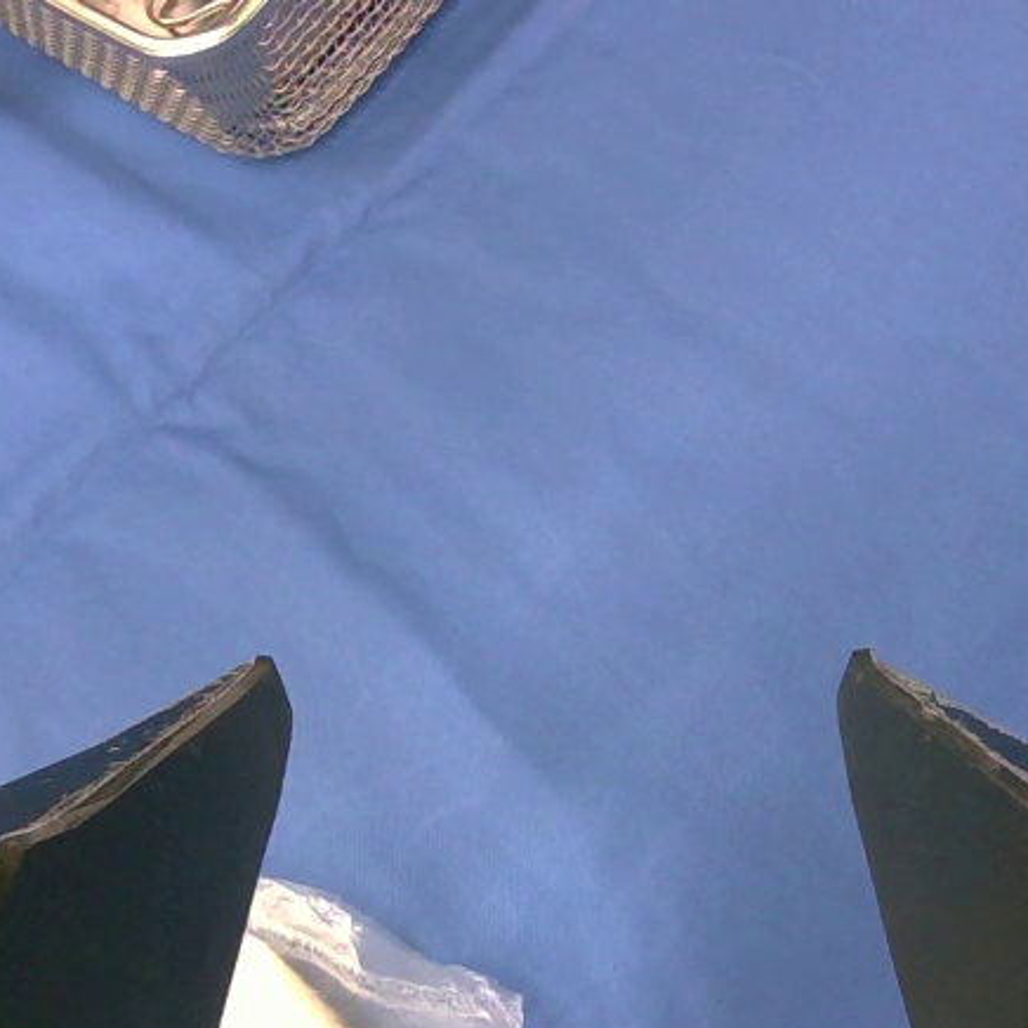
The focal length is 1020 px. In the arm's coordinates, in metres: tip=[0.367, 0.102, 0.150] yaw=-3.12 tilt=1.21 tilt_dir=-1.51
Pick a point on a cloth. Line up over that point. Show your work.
Cloth: at (967, 335)
Where the gripper would land: (615, 786)
Error right in the picture ≈ 0.108 m
Error up in the picture ≈ 0.132 m
Picture right, in the arm's axes = (cos(yaw), sin(yaw)) = (cos(-3.12), sin(-3.12)) = (-1.000, -0.022)
Picture up, in the arm's axes = (-sin(yaw), cos(yaw)) = (0.022, -1.000)
Move = error right × picture right + error up × picture up = 0.108 × (-1.000, -0.022) + 0.132 × (0.022, -1.000) = (-0.105, -0.134) m
Target = tip + move = (0.367, 0.102) + (-0.105, -0.134) = (0.262, -0.032) m
Distance to move = √((-0.105)² + (-0.134)²) = 0.170 m
Lined up already (within 0.02 m)? 0.170 ≥ 0.02, so no
